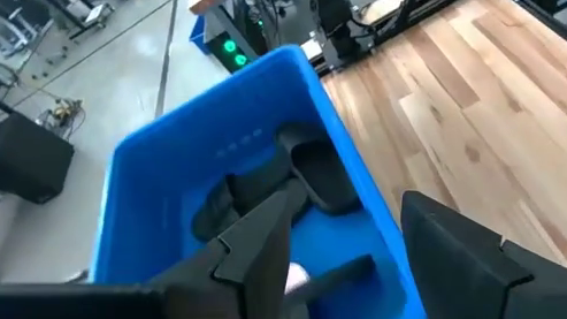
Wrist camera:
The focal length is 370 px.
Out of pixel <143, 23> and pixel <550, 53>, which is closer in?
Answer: pixel <550, 53>
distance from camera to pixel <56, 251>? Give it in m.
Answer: 2.85
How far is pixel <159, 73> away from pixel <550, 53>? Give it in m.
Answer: 3.55
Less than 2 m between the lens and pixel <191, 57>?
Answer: no
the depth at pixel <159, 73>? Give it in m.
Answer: 3.69
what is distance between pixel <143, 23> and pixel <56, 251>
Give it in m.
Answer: 3.10
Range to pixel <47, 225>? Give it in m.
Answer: 3.13
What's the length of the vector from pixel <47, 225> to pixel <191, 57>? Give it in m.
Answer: 1.82
